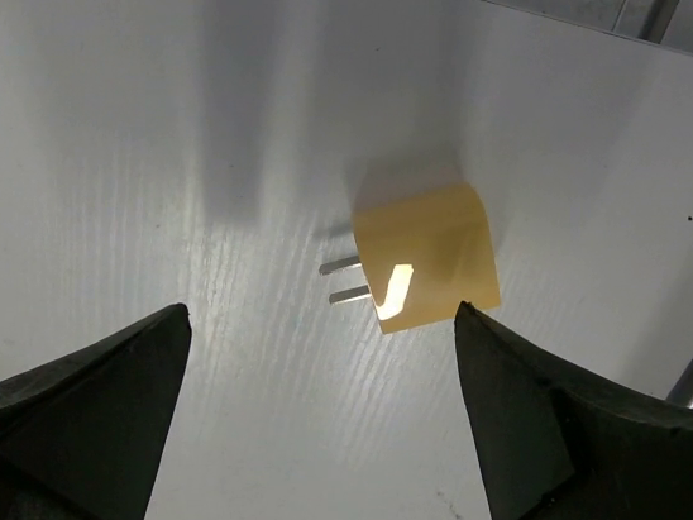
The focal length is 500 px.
In this image, the depth of point (213, 263) is roughly 18.6 centimetres.
In this image, the depth of point (510, 46) is roughly 15.7 centimetres.
In this image, the depth of point (596, 413) is roughly 7.1 centimetres.
In this image, the depth of point (75, 451) is roughly 8.6 centimetres.
